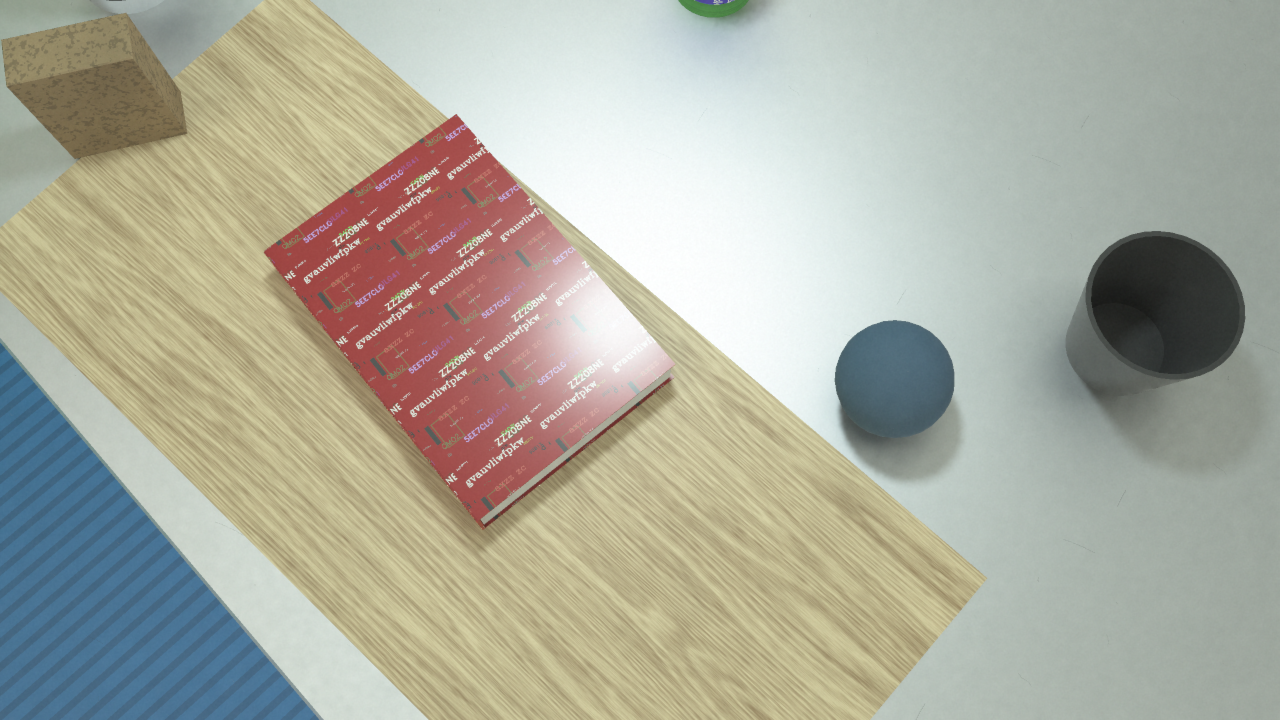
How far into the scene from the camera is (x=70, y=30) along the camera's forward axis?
2.366 ft

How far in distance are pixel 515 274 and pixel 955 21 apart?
0.338 m

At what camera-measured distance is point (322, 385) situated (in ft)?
2.463

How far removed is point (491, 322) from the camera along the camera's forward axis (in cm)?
73.4

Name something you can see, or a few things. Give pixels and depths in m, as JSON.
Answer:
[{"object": "ball", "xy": [894, 379], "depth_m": 0.683}, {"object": "box", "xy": [94, 85], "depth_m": 0.731}]

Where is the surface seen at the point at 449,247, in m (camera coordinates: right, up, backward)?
(-0.113, 0.067, -0.748)

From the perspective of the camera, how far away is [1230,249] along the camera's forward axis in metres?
0.775

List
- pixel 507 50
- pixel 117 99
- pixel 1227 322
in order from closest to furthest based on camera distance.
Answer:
pixel 1227 322 < pixel 117 99 < pixel 507 50

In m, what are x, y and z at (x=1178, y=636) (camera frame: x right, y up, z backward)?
(0.300, -0.154, -0.704)

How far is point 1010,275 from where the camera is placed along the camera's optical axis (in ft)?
2.528

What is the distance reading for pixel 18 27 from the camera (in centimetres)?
82.7

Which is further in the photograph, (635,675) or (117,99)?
(117,99)

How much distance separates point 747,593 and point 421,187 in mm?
308

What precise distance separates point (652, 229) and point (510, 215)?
0.089 meters

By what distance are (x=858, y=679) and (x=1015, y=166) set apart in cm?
33.3

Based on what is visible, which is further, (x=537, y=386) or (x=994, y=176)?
(x=994, y=176)

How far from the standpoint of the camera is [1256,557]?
717 millimetres

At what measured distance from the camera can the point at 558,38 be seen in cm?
82.3
